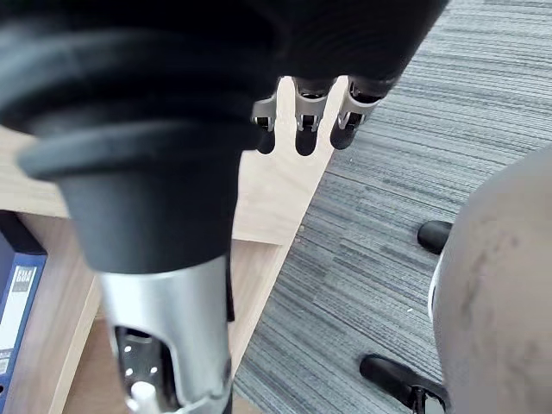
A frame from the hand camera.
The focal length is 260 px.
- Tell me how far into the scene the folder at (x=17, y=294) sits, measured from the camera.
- approximately 35.1 cm
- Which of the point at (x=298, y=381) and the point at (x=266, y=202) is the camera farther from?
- the point at (x=298, y=381)
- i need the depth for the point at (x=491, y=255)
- approximately 11.8 cm
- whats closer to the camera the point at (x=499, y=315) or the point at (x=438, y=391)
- the point at (x=499, y=315)
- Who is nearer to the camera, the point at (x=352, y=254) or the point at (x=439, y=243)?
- the point at (x=439, y=243)
